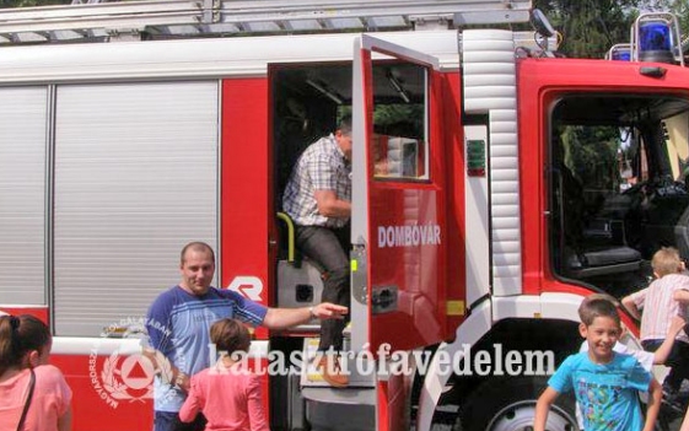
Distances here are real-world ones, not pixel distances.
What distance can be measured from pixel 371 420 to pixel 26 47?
3.27 m

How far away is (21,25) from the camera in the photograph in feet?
19.0

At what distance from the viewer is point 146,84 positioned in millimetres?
5062

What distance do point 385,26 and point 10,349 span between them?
3.41 m

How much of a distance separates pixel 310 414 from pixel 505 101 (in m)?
2.22

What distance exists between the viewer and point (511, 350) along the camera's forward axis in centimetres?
514

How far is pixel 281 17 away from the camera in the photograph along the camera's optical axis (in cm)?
547

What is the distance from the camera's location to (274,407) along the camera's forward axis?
16.6ft

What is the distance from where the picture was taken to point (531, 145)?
16.2 feet

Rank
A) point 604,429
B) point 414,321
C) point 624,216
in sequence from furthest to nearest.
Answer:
point 624,216 > point 414,321 > point 604,429

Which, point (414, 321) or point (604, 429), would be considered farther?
point (414, 321)

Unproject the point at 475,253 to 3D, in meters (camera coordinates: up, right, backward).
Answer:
(-0.23, 0.80, -4.94)

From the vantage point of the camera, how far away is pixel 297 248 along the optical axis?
16.7 feet

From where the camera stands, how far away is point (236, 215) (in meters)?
4.95

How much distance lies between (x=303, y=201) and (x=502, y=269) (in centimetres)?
128

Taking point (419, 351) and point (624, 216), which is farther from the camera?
point (624, 216)

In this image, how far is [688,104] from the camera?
504 cm

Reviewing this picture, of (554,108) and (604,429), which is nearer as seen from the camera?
(604,429)

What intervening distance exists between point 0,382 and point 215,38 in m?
2.87

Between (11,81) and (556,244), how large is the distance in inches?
142

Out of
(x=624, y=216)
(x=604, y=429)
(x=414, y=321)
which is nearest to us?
(x=604, y=429)

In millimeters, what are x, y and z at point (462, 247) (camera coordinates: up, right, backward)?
(-195, 719, -4953)

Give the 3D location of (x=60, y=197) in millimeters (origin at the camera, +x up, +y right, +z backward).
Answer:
(117, -1800, -5092)
